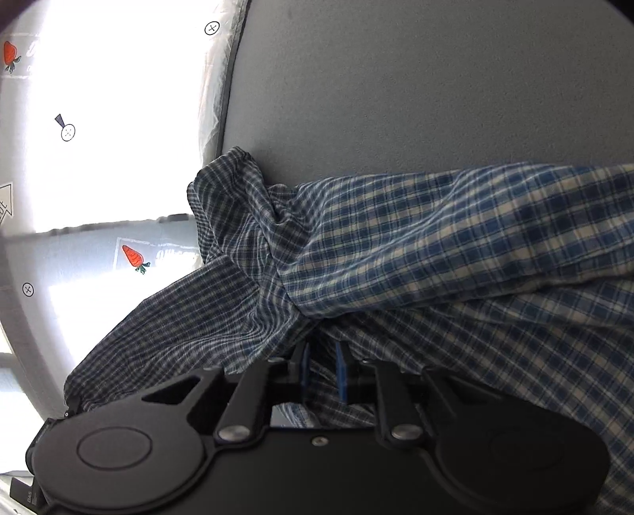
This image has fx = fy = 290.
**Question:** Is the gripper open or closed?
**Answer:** The gripper is slightly open, with a narrow gap between its fingertips.

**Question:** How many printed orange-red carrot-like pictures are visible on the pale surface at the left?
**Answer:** Two pictures.

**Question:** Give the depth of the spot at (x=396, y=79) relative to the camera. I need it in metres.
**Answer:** 0.156 m.

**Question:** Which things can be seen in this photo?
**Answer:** The photo shows a checked cloth item, a black gripper, a plain grey surface and a pale, shiny sheet with small printed pictures.

